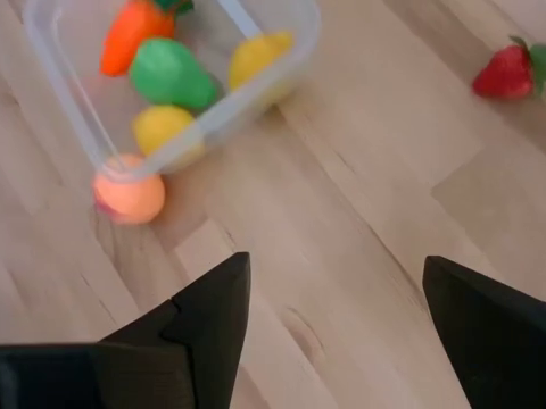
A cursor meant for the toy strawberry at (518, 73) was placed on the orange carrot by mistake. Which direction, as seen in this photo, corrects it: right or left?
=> right
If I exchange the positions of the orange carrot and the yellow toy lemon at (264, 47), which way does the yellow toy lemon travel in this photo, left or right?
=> left
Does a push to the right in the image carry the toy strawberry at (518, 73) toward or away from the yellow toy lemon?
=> away from
